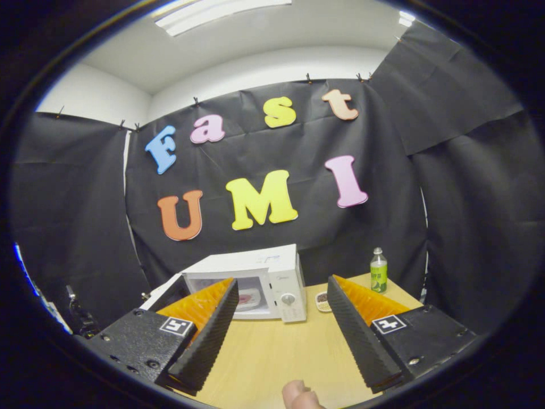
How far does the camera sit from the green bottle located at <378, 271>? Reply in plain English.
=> Its depth is about 0.530 m.
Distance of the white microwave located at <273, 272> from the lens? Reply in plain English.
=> I'd estimate 0.480 m.
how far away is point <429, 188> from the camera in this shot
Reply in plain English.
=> Close to 0.704 m.
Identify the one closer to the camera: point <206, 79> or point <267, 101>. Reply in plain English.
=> Point <267, 101> is closer to the camera.
